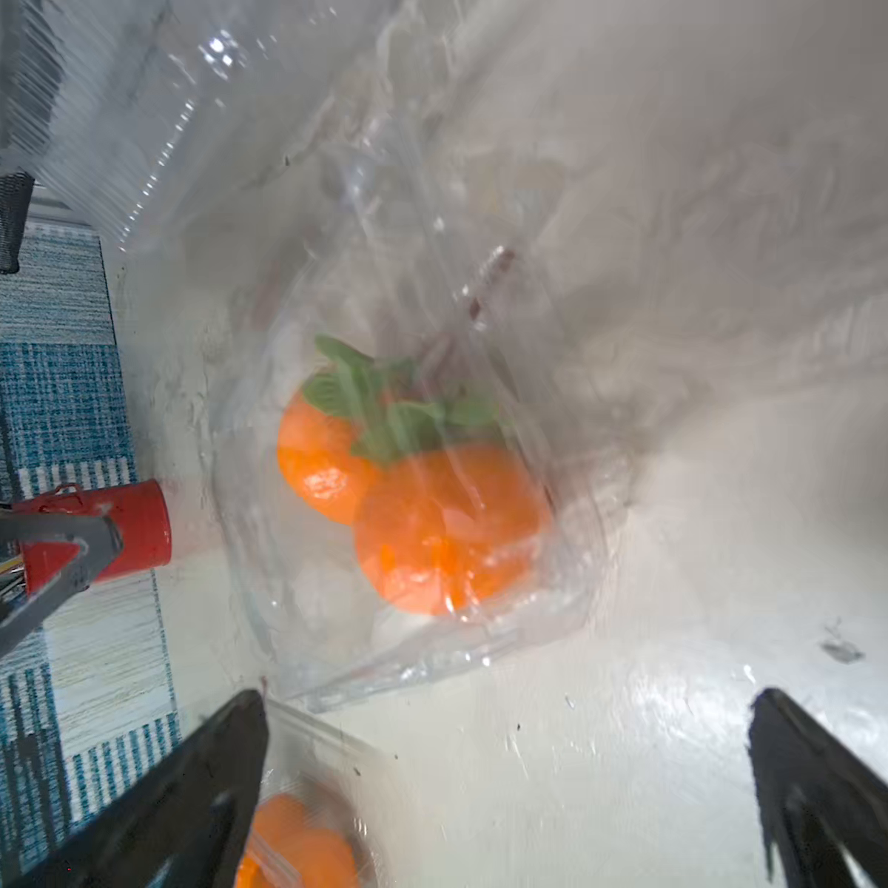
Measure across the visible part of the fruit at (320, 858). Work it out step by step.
Actual size ~ 4.2 cm
Endpoints: (283, 858), (354, 858)
Apparent size = 354 - 283 = 71 px
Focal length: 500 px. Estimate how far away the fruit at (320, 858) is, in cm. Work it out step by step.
Distance = focal length * actual size / apparent size = 500 * 4.2 / 71 = 29.6 cm
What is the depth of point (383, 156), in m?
0.229
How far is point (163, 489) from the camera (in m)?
0.537
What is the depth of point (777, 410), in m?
0.133
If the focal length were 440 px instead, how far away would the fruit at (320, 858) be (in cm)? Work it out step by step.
Distance = focal length * actual size / apparent size = 440 * 4.2 / 71 = 26.0 cm
